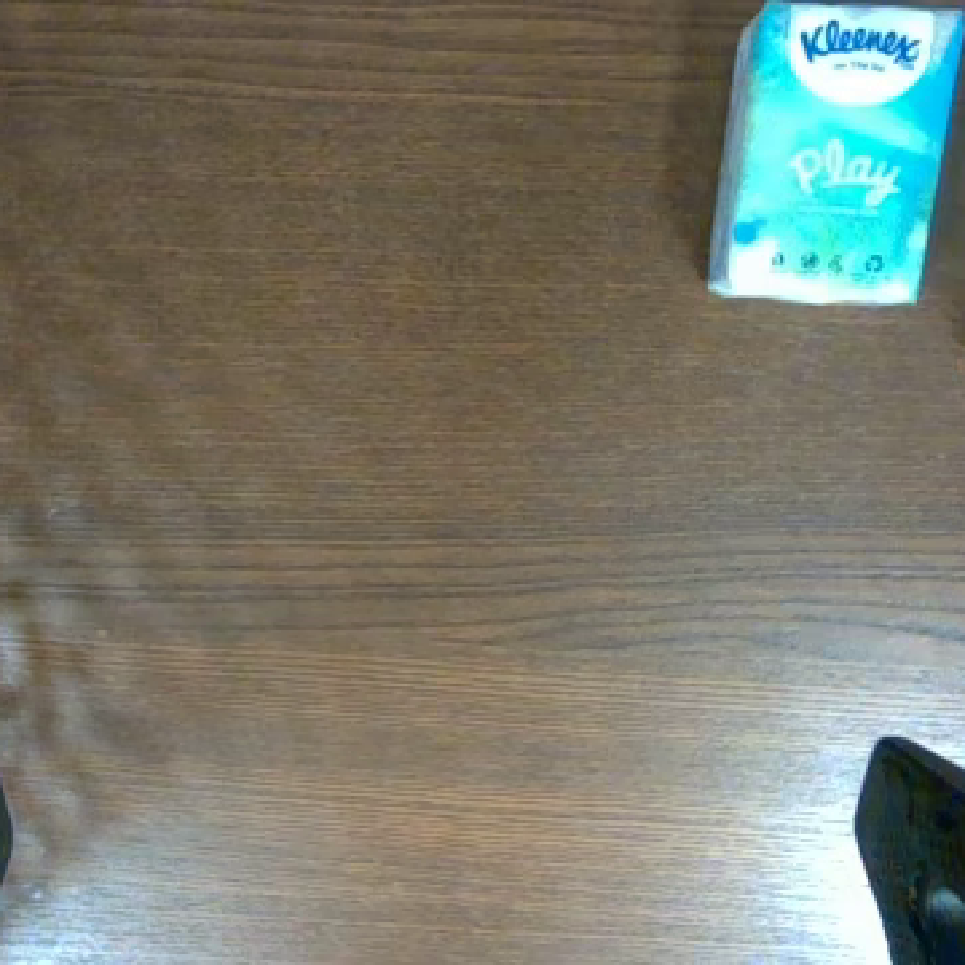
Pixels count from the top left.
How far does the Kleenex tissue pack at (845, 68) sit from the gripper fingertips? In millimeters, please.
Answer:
221mm
